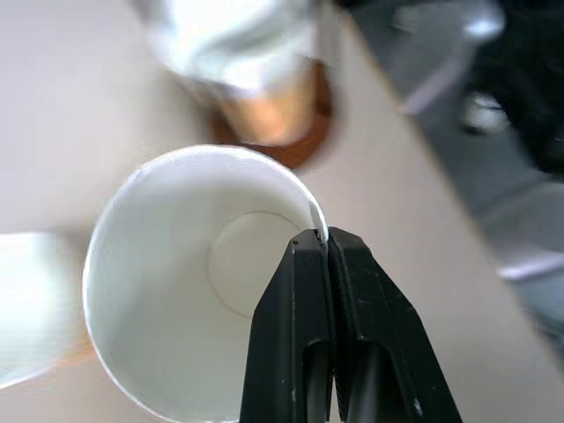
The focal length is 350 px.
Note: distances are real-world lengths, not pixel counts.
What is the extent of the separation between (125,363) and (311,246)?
5.8 cm

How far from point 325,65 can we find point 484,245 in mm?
169

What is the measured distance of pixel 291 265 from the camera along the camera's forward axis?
0.072 meters

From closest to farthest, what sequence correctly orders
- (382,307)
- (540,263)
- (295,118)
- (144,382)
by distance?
(382,307) < (144,382) < (295,118) < (540,263)

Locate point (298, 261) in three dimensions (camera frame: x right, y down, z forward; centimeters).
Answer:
(0.3, 1.0, 7.2)

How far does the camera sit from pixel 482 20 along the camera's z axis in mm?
340

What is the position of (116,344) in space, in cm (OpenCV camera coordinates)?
(-4.5, 3.5, 9.2)

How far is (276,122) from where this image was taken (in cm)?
21.4

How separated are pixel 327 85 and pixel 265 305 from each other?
0.222 m

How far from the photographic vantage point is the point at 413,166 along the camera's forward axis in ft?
0.797

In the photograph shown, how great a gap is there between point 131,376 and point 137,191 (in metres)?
0.051

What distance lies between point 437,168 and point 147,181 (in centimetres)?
20.2

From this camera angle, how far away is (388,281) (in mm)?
69

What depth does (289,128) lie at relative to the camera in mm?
231

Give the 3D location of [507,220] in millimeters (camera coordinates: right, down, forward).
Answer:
(247, 8, 381)

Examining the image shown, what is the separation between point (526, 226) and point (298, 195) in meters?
0.363

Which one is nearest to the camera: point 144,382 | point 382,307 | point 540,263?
point 382,307

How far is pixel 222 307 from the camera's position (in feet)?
0.497

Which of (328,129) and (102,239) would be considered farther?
(328,129)

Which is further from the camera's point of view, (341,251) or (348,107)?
(348,107)

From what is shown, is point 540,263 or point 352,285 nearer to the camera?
point 352,285

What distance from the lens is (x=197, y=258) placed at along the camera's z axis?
0.150 m

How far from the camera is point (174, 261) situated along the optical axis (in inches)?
5.38
